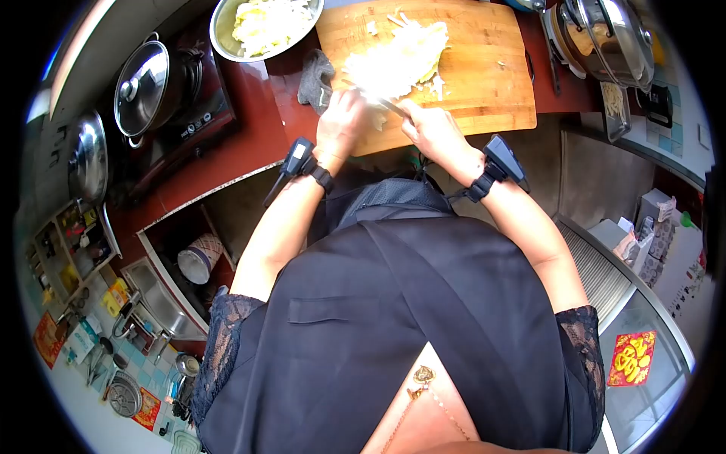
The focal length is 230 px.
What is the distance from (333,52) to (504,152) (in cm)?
38.2

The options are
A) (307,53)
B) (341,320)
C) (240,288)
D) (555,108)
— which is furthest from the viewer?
(555,108)

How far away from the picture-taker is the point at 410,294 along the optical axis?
186 mm

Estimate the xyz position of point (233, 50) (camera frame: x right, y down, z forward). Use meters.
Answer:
(-0.298, -0.387, 0.340)

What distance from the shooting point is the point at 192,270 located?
1.106m

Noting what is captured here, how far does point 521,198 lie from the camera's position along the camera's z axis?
0.942ft

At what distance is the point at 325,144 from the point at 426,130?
0.590ft

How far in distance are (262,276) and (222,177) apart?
1.634 ft

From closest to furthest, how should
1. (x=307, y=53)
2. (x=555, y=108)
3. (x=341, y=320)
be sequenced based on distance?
(x=341, y=320)
(x=307, y=53)
(x=555, y=108)

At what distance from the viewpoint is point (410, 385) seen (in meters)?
0.132

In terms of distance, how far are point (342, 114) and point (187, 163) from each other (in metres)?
0.582

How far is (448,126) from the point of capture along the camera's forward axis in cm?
31.7

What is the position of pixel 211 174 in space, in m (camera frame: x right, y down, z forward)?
(-0.488, -0.157, 0.595)

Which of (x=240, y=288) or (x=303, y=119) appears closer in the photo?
(x=240, y=288)

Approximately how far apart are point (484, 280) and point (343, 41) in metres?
0.494

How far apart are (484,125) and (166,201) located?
1.028 m

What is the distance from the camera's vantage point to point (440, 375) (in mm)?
136

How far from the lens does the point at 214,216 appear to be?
1342mm

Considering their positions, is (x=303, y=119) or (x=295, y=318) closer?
(x=295, y=318)

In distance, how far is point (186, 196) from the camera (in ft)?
2.008

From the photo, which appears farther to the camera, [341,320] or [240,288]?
[240,288]

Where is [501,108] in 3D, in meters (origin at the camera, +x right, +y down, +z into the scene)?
(0.327, -0.286, 0.452)

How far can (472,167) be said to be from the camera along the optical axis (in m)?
0.303
